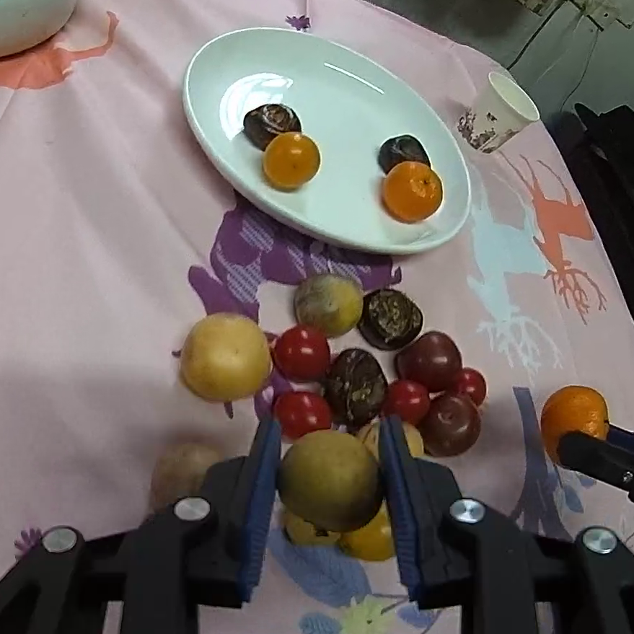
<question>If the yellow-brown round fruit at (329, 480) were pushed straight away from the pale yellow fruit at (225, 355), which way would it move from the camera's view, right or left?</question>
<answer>right</answer>
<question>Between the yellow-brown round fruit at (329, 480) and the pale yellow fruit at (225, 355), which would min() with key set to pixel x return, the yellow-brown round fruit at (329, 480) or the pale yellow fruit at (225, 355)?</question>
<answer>the pale yellow fruit</answer>
